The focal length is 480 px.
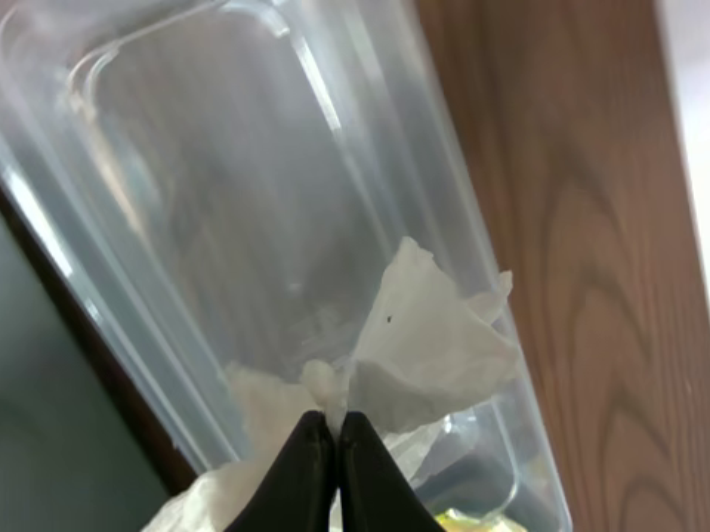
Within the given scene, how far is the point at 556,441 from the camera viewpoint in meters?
0.376

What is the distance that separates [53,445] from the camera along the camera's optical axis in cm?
25.1

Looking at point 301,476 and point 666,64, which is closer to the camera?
point 301,476

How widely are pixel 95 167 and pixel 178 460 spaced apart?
0.171 metres

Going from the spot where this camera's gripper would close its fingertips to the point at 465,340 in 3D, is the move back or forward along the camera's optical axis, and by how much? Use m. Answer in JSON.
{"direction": "forward", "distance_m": 0.027}

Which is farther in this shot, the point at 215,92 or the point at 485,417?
the point at 485,417

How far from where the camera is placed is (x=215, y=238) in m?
0.255

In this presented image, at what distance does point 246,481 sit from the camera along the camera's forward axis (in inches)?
4.43

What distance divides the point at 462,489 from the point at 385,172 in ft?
0.764

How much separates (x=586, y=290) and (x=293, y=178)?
228mm

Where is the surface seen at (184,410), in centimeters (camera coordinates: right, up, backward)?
(-9.9, -8.3, -27.1)

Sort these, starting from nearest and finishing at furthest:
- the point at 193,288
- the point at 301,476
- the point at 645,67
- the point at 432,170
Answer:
the point at 301,476 → the point at 193,288 → the point at 432,170 → the point at 645,67

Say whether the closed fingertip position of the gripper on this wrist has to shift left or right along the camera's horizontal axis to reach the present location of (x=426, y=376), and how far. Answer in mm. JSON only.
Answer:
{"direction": "right", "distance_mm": 23}

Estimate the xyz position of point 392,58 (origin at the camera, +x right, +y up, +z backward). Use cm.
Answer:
(2.1, 11.5, -26.7)

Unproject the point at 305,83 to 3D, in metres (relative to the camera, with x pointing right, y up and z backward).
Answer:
(-0.027, 0.097, -0.253)

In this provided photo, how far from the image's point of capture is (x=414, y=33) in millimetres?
268

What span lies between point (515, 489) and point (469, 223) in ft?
0.698

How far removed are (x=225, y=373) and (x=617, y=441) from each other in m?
0.323

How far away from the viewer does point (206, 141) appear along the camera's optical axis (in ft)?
0.798

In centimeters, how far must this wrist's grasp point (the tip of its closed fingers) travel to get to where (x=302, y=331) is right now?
19.1

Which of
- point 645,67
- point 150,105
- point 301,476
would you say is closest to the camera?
point 301,476

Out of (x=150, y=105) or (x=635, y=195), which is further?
(x=635, y=195)

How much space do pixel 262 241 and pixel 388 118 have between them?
9.9cm

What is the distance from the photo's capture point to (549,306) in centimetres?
34.5

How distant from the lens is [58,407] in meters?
0.247

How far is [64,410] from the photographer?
0.248 metres

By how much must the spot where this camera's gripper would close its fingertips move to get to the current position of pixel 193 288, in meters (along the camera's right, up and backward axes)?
(-0.082, 0.022, -0.162)
